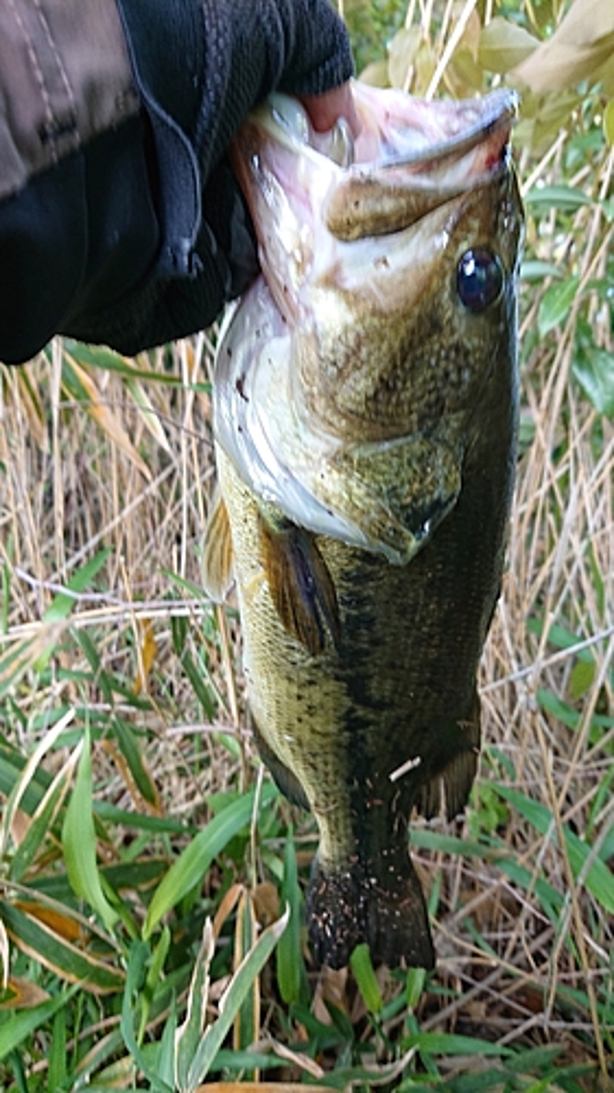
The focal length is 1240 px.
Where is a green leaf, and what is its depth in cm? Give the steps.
Location: (84, 840)
Opposite edges: (86, 729), (108, 927)
Apparent size = √((108 - 86)² + (927 - 729)²) = 199 px
Real size ≈ 10.0 cm
Depth = focal length · real size / apparent size = 1240 · 10.0 / 199 = 62.3 cm
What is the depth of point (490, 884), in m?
0.812
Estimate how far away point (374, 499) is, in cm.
51.4
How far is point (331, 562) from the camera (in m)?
0.549
